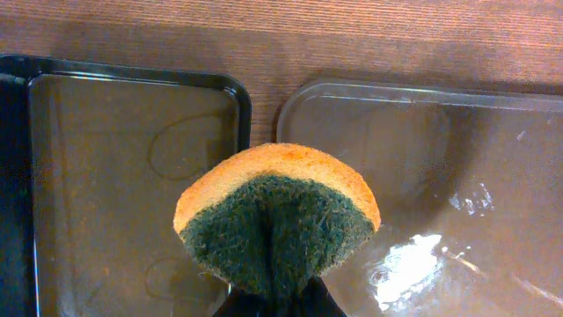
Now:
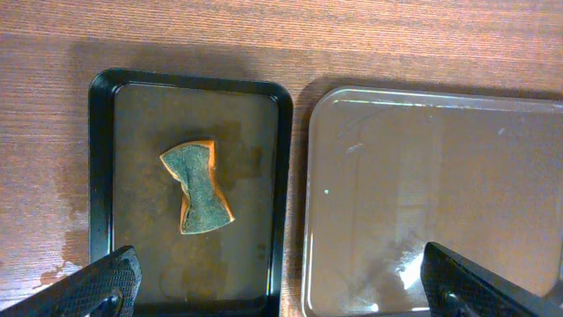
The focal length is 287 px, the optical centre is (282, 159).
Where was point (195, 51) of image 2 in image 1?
[134, 33]
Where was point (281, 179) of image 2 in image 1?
hidden
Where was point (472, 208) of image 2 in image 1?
[481, 227]
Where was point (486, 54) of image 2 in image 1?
[506, 38]
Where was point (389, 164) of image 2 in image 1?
[379, 174]
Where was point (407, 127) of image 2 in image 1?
[404, 129]
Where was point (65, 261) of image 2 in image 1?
out of view
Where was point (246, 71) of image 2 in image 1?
[200, 59]
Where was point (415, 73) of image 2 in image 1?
[416, 63]
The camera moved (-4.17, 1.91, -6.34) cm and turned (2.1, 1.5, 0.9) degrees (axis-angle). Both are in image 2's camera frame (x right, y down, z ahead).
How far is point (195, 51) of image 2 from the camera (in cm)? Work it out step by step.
In image 1: (134, 33)
Lens distortion: small
Without the rotation = (134, 33) rotated by (-2.1, -1.5, -0.9) degrees = (125, 46)
Parallax in x = 125 - 195 = -70 px
Pixels from centre = 125 - 282 = -157 px
Depth = (focal length · move right - pixels from centre · move ahead) / parallax = (287 · (-4.17) - (-157) · (-6.34)) / (-70) = (-1196.79 - 995.38) / (-70) = -2192.17 / (-70) = 31.3 cm
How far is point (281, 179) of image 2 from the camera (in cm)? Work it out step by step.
In image 1: hidden, so can't triangulate
Depth by eye ≈ 32.7 cm
